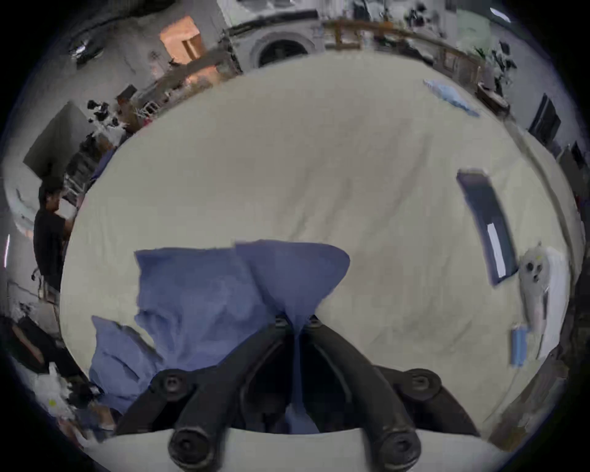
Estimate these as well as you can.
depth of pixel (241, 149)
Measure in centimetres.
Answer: About 25 centimetres from the camera.
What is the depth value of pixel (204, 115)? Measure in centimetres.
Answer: 35 centimetres from the camera.
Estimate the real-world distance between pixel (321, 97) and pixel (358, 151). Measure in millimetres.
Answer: Around 176 millimetres.
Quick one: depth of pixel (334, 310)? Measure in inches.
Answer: It's 6 inches away.
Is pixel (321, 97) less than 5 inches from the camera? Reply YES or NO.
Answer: NO
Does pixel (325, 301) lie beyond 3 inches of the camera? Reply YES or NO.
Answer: YES
